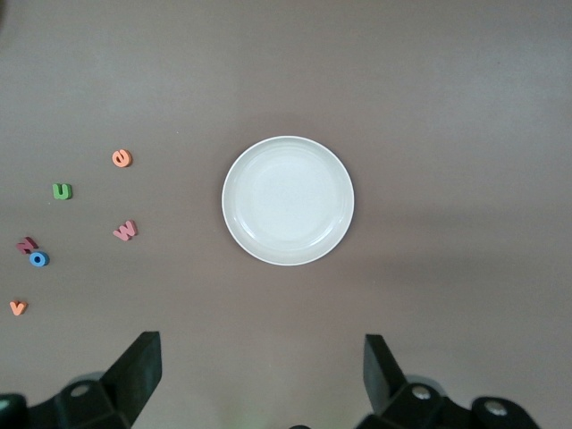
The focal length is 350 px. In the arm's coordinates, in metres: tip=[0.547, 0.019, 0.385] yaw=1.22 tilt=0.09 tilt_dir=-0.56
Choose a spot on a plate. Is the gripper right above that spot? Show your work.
Plate: pixel (287, 189)
Where the gripper would land: (283, 204)
Gap right in the picture ≈ 0.007 m
Gap up in the picture ≈ 0.022 m
Picture right, in the arm's axes = (cos(yaw), sin(yaw)) = (cos(1.22), sin(1.22)) = (0.344, 0.939)
Picture up, in the arm's axes = (-sin(yaw), cos(yaw)) = (-0.939, 0.344)
Move = gap right · picture right + gap up · picture up = 0.007 · (0.344, 0.939) + 0.022 · (-0.939, 0.344) = (-0.018, 0.014) m
Goal = tip + move = (0.547, 0.019) + (-0.018, 0.014) = (0.529, 0.033) m
Length of the move = √((-0.018)² + 0.014²) = 0.023 m
Lined up (within 0.02 m)? 0.023 ≥ 0.02, so no
